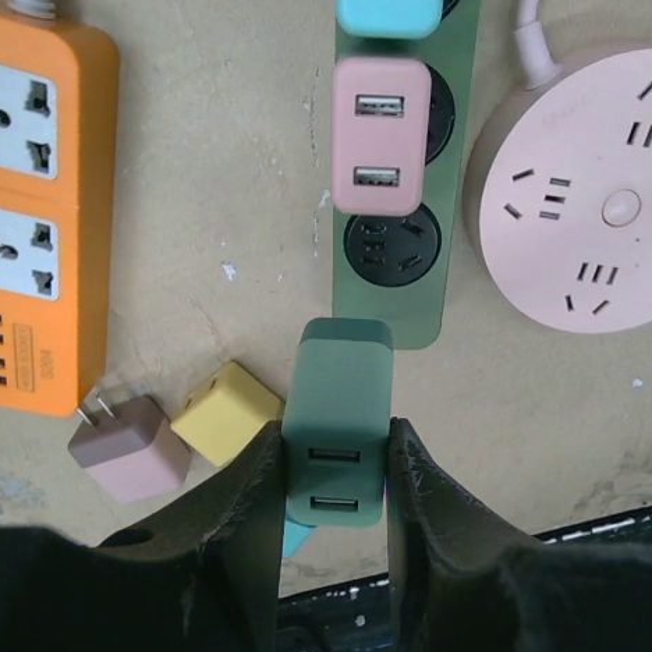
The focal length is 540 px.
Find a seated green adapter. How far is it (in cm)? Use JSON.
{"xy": [337, 417], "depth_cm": 12.8}
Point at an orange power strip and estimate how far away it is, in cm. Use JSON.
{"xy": [21, 87], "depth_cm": 17.4}
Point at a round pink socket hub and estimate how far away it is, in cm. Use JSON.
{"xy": [619, 198], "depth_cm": 20.0}
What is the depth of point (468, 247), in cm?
23.9
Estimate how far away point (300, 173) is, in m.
0.221
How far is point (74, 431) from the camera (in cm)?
28.7
